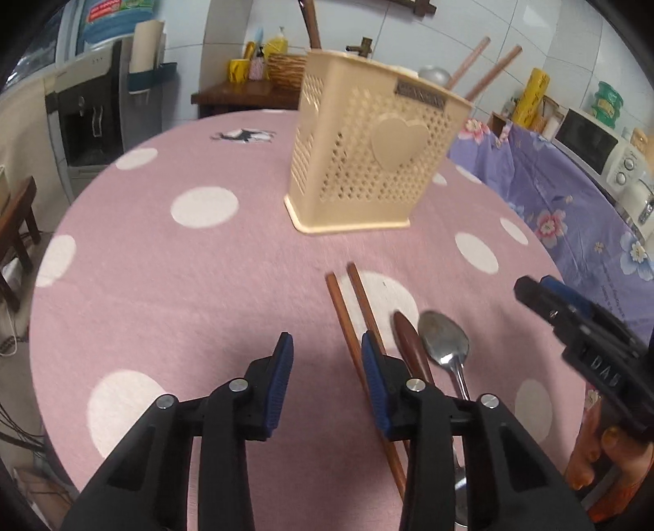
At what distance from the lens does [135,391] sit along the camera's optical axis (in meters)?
0.11

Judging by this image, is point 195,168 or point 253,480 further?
point 195,168

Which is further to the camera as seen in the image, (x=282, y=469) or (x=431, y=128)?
(x=431, y=128)

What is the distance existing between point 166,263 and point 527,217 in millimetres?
1058

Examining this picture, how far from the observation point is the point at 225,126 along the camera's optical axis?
0.37 metres

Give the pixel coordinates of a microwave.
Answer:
(593, 143)

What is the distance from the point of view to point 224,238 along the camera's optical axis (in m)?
0.20

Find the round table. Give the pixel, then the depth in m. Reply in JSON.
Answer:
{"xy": [164, 262], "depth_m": 0.172}

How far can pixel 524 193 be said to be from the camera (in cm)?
73.5

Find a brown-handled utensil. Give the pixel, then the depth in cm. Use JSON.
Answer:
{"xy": [409, 339], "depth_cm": 16.3}

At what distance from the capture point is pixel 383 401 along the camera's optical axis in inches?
2.98

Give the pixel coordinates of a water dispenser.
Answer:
(94,102)

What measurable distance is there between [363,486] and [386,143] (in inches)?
9.21

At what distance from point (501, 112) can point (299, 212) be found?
1423mm

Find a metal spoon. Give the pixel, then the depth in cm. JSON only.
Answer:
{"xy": [446, 339], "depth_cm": 17.1}

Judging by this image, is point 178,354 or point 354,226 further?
point 354,226

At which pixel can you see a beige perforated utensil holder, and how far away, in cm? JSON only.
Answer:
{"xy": [364, 155], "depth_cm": 17.8}

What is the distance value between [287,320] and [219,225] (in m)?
0.11

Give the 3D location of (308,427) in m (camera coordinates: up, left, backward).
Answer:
(-0.088, 0.011, -0.124)

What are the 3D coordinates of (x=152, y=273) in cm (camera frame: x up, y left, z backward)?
(0.0, 13.7, -16.2)

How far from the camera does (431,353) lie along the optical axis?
16.7 cm

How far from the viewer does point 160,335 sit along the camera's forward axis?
13.6cm

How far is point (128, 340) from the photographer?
0.12 meters
